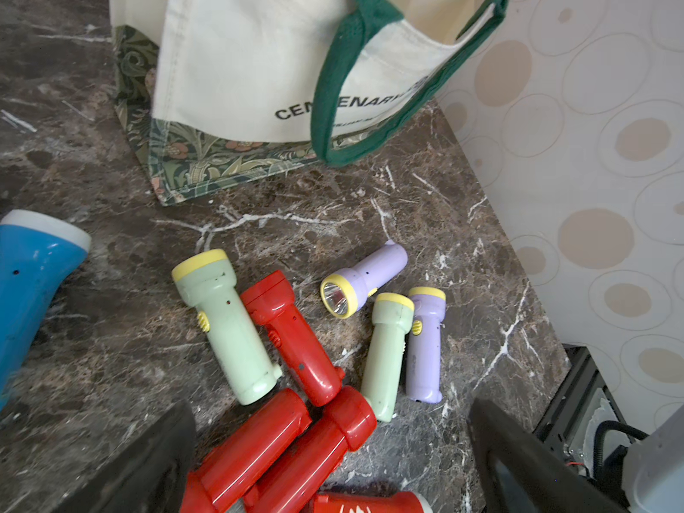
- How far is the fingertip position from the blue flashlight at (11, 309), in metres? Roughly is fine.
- It's 0.21 metres.
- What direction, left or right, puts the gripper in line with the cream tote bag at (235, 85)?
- Left.
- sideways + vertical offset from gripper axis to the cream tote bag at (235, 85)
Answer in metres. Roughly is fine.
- The gripper should go 0.06 metres left and 0.09 metres up.
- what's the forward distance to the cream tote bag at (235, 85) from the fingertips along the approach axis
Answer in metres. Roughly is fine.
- Roughly 0.15 metres.
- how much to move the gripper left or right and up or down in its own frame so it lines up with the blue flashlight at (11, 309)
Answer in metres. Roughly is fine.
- It's 0.20 metres left and 0.02 metres down.
